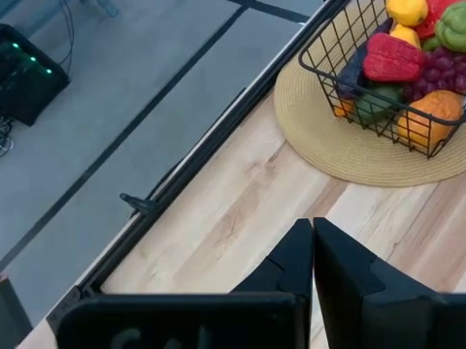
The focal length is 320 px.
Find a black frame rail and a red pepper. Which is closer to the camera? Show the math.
Black frame rail: at (86, 289), depth ≈ 46.9 cm
Red pepper: at (395, 59), depth ≈ 40.5 cm
Depths: 40.5 < 46.9
Closer: red pepper
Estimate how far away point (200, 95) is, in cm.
188.6
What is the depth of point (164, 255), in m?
0.483
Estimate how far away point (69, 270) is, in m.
1.599
